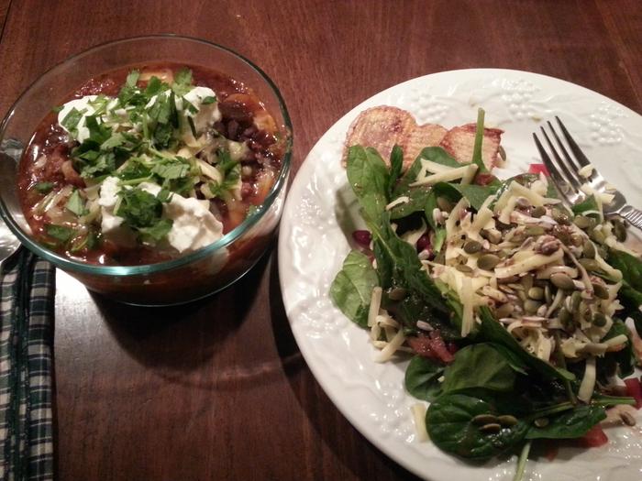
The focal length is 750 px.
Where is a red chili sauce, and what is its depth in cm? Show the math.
Pixel: (230, 126)
Endpoints: (19, 192), (278, 128)
Size in pixels = sqrt((278 - 19)^2 + (192 - 128)^2) = 267 px
True size ≈ 15.6 cm
Depth = focal length * true size / size in pixels = 750 * 15.6 / 267 = 43.8 cm
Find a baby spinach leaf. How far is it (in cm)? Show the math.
Pixel: (468, 431)
Endpoints: (426, 414), (518, 443)
Size in pixels = sqrt((518 - 426)^2 + (443 - 414)^2) = 96 px
True size ≈ 4.9 cm
Depth = focal length * true size / size in pixels = 750 * 4.9 / 96 = 38.3 cm
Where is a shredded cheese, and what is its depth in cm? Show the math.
Pixel: (442, 177)
Endpoints: (410, 185), (467, 169)
Size in pixels = sqrt((467 - 410)^2 + (185 - 169)^2) = 59 px
True size ≈ 3.4 cm
Depth = focal length * true size / size in pixels = 750 * 3.4 / 59 = 43.2 cm
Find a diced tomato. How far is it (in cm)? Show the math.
Pixel: (431, 346)
Endpoints: (409, 337), (454, 357)
Size in pixels = sqrt((454 - 409)^2 + (357 - 337)^2) = 49 px
True size ≈ 2.7 cm
Depth = focal length * true size / size in pixels = 750 * 2.7 / 49 = 41.3 cm
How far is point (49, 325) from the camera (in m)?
0.441
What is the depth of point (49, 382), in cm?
42.7
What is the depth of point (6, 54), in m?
0.562
